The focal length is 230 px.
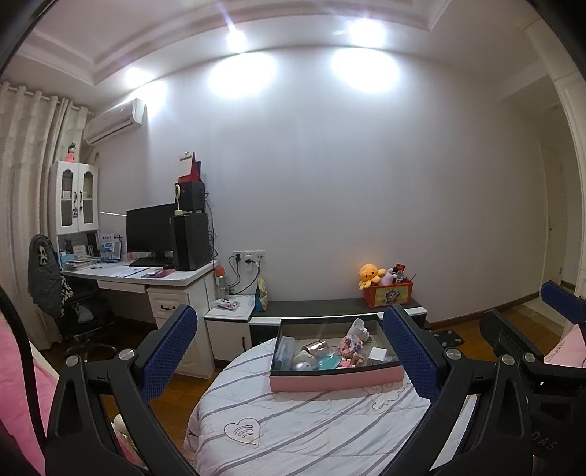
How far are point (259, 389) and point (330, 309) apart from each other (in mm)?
1119

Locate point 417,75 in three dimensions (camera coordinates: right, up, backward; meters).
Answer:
(1.162, 1.488, -1.355)

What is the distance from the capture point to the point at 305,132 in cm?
149.7

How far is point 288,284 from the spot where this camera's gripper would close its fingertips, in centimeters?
151.1

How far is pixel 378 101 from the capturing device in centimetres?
142.7

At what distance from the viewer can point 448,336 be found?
1377mm

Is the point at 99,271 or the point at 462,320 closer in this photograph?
the point at 99,271

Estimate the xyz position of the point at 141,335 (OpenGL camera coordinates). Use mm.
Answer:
(-1351, -879, -1632)

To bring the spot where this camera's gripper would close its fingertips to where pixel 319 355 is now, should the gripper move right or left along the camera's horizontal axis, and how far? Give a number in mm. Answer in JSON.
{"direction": "right", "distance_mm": 70}

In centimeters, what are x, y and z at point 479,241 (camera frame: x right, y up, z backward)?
(170.2, 0.0, -145.8)

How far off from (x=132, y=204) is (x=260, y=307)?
1.460 meters

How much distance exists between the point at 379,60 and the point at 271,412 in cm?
231.1

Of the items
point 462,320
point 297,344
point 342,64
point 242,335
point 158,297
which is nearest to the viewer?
point 297,344

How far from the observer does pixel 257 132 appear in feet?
4.998

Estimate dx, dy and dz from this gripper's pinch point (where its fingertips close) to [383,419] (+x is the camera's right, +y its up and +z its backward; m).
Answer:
(0.164, -0.269, -0.138)

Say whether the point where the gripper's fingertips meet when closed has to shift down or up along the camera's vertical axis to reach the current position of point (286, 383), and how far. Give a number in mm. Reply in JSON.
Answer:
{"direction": "down", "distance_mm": 238}

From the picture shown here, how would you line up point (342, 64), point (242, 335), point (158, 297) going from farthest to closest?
point (342, 64) → point (242, 335) → point (158, 297)

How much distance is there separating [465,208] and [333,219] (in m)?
1.184

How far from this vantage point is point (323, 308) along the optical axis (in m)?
1.452

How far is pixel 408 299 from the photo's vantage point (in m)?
1.360

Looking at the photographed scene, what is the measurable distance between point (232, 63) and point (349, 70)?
995 mm

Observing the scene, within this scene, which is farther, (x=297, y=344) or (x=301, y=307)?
(x=301, y=307)

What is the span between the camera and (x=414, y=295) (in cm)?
155.3

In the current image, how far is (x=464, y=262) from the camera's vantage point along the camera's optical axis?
1489 mm

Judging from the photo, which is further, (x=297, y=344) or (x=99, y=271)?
(x=99, y=271)

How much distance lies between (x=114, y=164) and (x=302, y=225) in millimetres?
1922

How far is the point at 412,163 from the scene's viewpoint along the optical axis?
1456mm
